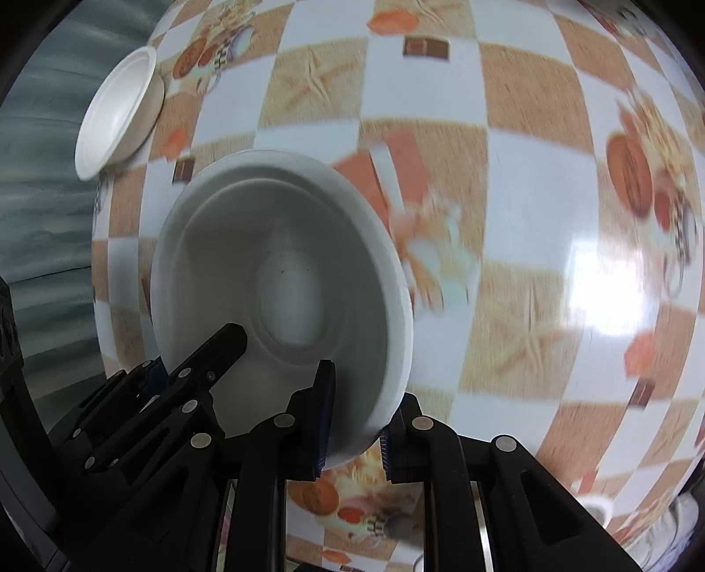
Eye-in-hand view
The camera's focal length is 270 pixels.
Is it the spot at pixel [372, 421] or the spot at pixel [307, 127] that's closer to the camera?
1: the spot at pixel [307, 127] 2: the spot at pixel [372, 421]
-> 2
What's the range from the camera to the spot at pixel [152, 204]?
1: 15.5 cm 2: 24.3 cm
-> 1
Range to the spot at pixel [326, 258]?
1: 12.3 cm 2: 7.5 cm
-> 1
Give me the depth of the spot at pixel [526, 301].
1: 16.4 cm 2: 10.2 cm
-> 2
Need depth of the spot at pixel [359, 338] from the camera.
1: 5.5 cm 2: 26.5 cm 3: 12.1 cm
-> 3
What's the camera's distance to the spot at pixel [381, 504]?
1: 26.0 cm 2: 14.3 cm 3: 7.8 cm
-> 2
